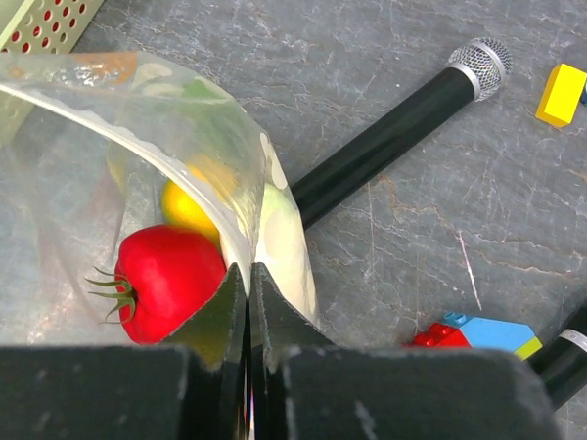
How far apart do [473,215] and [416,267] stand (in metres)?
0.069

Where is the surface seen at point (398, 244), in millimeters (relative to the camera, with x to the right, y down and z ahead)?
(88, 21, 369)

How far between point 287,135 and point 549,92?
9.30 inches

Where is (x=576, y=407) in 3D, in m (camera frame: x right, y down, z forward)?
(0.236, 0.157, 0.374)

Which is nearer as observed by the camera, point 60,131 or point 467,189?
point 60,131

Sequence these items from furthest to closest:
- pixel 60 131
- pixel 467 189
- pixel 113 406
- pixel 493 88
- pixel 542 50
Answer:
pixel 542 50, pixel 467 189, pixel 493 88, pixel 60 131, pixel 113 406

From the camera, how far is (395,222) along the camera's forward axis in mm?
371

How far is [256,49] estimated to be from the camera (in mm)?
373

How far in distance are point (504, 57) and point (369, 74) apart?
10.4cm

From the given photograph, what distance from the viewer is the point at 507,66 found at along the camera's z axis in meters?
0.351

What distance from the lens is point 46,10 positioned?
28.8cm

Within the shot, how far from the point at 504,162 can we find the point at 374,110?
124 mm

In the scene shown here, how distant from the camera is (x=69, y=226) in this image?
0.331 meters

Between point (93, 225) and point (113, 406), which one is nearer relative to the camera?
point (113, 406)

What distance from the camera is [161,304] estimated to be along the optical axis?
0.774 ft

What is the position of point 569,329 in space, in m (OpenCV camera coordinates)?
(0.222, 0.088, 0.361)

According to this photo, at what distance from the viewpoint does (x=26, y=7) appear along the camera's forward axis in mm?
268

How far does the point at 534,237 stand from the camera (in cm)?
38.7

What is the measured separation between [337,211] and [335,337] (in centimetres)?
10.5

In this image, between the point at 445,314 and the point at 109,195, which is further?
the point at 445,314

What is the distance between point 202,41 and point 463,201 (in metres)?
0.268

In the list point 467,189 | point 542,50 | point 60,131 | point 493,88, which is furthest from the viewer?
point 542,50

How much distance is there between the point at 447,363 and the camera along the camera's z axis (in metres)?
0.035
